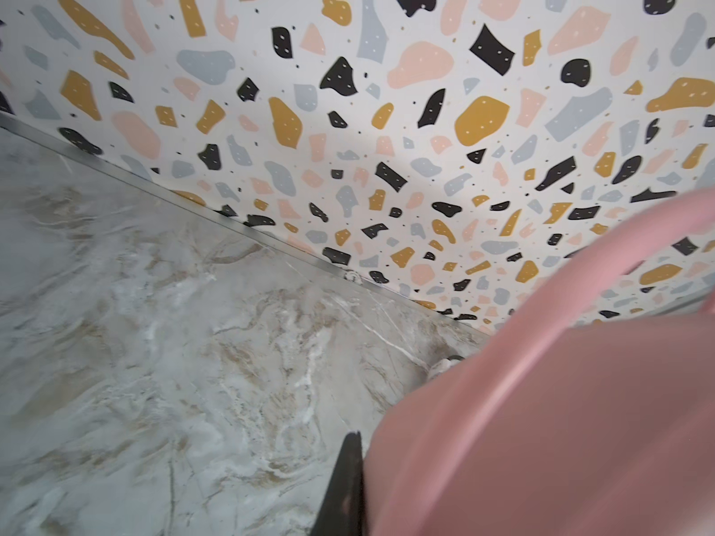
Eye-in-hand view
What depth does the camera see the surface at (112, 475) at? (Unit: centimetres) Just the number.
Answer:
29.8
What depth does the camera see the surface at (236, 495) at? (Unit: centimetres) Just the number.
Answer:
33.3
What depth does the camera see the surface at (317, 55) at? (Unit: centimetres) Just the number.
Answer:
35.3
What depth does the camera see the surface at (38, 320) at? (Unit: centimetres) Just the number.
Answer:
33.4
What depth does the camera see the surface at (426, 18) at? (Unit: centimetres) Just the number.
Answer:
31.9
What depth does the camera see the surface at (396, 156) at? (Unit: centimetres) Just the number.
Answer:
43.3
